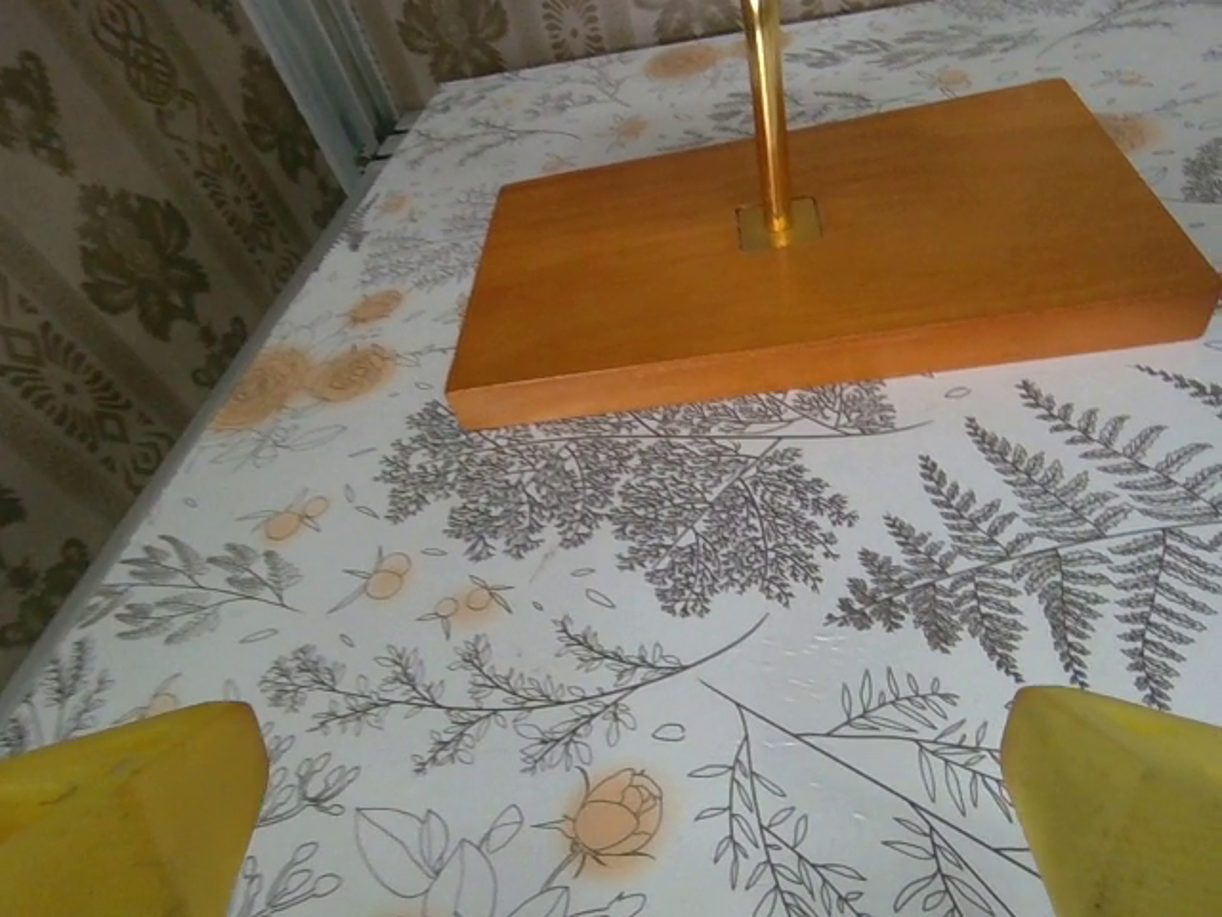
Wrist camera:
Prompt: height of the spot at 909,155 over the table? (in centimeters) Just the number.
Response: 1.8

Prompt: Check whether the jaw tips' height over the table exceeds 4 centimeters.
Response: yes

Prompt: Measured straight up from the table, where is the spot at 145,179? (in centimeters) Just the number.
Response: 4.0

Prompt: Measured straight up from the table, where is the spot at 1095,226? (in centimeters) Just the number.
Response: 1.7

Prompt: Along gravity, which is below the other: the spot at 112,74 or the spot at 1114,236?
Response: spot at 1114,236

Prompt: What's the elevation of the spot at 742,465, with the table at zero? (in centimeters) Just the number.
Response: 0.0

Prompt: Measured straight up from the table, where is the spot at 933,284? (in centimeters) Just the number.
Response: 1.7

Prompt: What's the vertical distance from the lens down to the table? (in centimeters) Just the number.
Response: 16.1

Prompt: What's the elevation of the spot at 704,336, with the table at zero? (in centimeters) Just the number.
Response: 1.7

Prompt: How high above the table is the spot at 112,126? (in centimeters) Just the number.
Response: 6.4

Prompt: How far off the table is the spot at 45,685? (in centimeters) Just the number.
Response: 0.0

